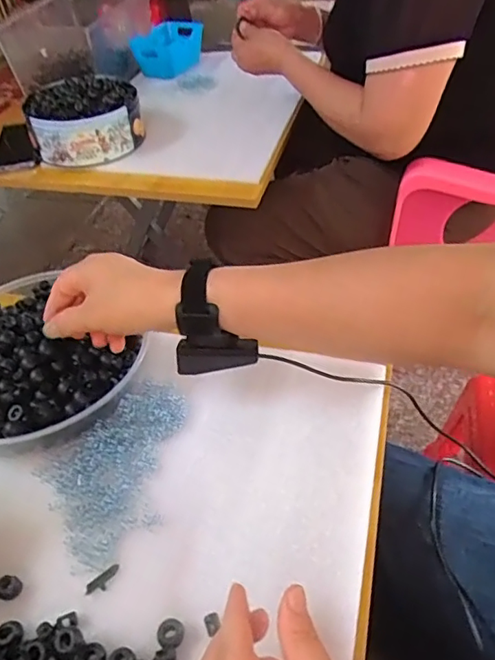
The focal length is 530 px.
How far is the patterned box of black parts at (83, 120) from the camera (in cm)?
91.1
